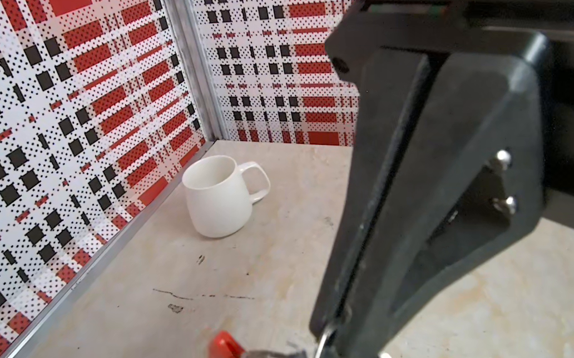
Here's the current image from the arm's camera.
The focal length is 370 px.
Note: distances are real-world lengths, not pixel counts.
Please estimate how far point (507,58) lies from point (493,182). A rough figure will do.
Answer:
approximately 3 cm
Please estimate how far point (240,316) lies from point (85,166). A rough figure will do.
Answer:
approximately 34 cm
Please estimate how far point (278,287) lies from point (164,139). A rough figure will do.
Answer:
approximately 41 cm
What depth would a depth sensor at the camera report for point (493,182)? A rough figure will do.
Answer:
approximately 10 cm
closest to cam between point (278,287) and point (547,63)?
Answer:
point (547,63)
